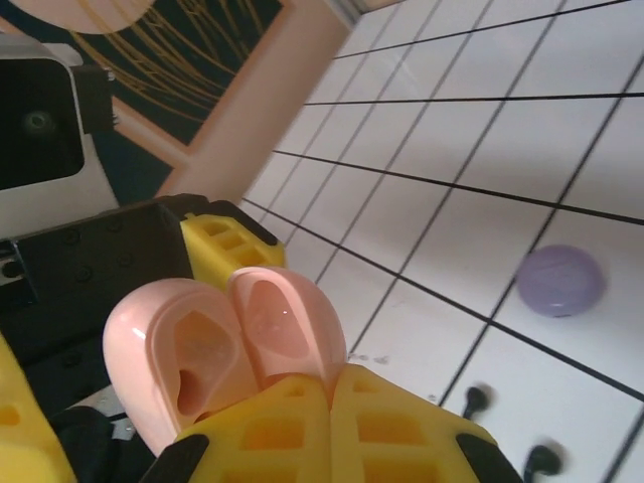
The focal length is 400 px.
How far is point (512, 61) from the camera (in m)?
0.40
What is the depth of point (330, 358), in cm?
8.2
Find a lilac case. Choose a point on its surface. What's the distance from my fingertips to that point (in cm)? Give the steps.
Where the fingertips would meet: at (330, 392), depth ~ 9.3 cm
Lilac case: at (560, 281), depth ~ 24.7 cm
Forward = object depth - fingertip depth = 24.7 - 9.3 = 15.4 cm
Right of the fingertips ~ 14.8 cm
Down from the fingertips ~ -1.2 cm
Straight-line distance = sqrt(forward**2 + right**2 + down**2) = sqrt(15.4**2 + 14.8**2 + (-1.2)**2) = 21.4 cm
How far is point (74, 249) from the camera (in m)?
0.14
